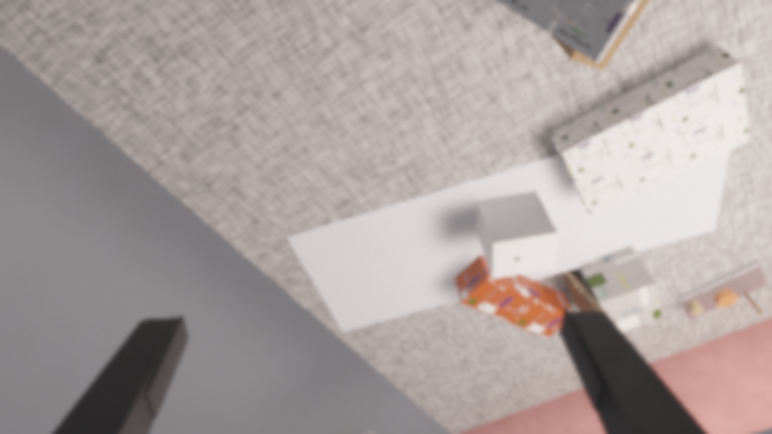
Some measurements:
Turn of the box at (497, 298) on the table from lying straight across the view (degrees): 36
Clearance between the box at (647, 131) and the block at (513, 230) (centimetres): 4
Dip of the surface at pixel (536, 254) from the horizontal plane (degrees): 0
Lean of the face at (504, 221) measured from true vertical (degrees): 0
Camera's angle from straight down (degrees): 42
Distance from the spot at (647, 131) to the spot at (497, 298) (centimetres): 27
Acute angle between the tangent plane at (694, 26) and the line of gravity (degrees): 90
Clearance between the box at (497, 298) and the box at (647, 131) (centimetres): 14
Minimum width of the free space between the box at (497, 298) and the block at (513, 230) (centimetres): 4
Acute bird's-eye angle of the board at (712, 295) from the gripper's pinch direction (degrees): 37
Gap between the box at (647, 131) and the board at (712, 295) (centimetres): 28
